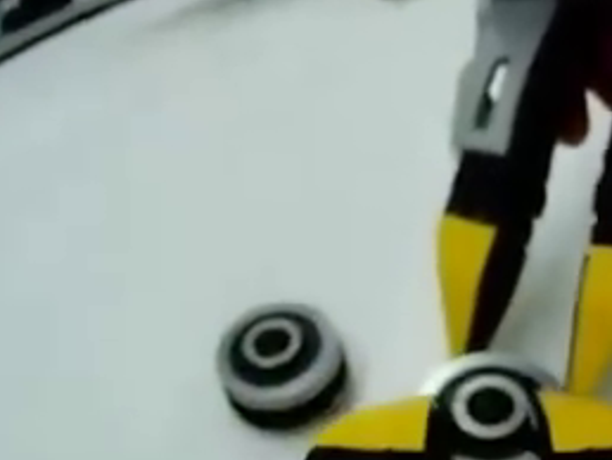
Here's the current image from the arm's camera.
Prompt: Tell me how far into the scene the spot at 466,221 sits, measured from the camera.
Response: 5.7 inches

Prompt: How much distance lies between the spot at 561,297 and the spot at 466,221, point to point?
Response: 2.2 inches

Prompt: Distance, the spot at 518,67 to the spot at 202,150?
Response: 9.1 inches

